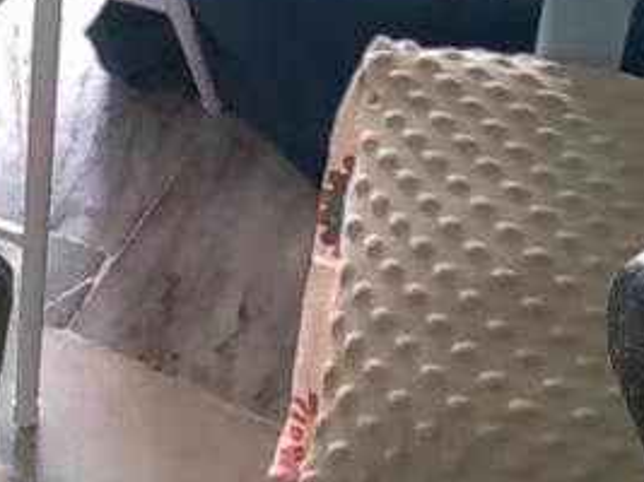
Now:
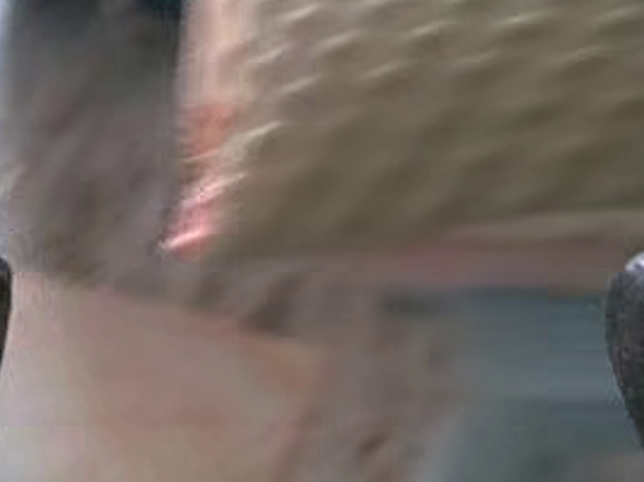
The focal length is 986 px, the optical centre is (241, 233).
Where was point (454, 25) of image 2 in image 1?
[476, 397]
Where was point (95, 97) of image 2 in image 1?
[185, 195]
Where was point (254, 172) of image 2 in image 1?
[333, 473]
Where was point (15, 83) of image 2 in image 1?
[117, 172]
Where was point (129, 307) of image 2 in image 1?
[201, 392]
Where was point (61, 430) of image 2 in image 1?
out of view
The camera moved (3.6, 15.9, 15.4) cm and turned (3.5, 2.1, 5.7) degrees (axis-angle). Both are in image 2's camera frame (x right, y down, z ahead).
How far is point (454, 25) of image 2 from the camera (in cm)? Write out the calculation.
Match in image 1: (476, 397)
Lens distortion: small
Corrected for the turn = (476, 397) rotated by (-3.5, -2.1, -5.7) degrees = (459, 435)
Parallax in y = 435 − 25 = 410 px
Pixels from centre = 435 − 233 = 202 px
Depth = (focal length × move down − pixels from centre × move ahead) / parallax = (986 × 15.9 − 202 × 15.4) / 410 = (15677.4 − 3110.8) / 410 = 12566.6 / 410 = 30.7 cm
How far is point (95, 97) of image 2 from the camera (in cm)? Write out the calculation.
Match in image 1: (185, 195)
Lens distortion: small
Corrected for the turn = (185, 195) rotated by (-3.5, -2.1, -5.7) degrees = (148, 263)
Parallax in y = 263 − 97 = 166 px
Pixels from centre = 263 − 233 = 30 px
Depth = (focal length × move down − pixels from centre × move ahead) / parallax = (986 × 15.9 − 30 × 15.4) / 166 = (15677.4 − 462) / 166 = 15215.4 / 166 = 91.7 cm
